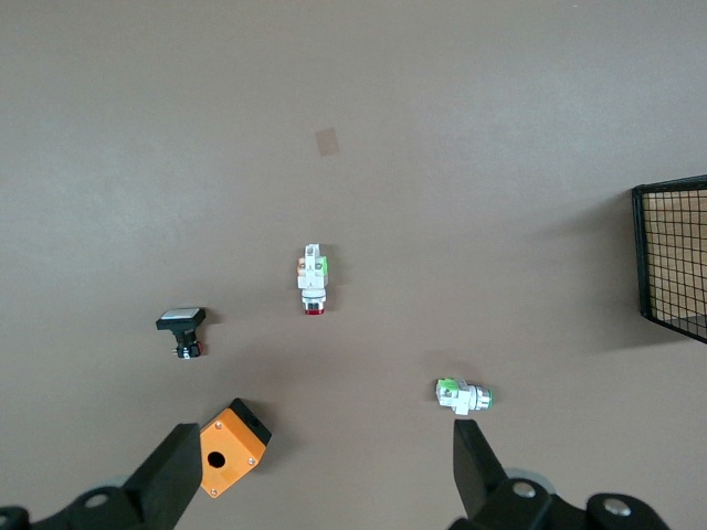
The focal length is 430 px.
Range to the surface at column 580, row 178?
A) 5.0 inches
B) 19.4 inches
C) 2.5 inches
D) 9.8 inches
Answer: B) 19.4 inches
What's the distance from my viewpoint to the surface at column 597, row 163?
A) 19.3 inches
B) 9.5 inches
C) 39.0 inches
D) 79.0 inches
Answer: A) 19.3 inches
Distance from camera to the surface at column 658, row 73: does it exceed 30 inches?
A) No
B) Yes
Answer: A) No
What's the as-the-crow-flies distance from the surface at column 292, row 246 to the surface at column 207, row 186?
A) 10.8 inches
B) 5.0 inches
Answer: B) 5.0 inches
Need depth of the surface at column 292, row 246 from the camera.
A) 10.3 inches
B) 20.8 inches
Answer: B) 20.8 inches
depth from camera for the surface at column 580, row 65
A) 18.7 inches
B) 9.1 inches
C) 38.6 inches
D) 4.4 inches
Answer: A) 18.7 inches
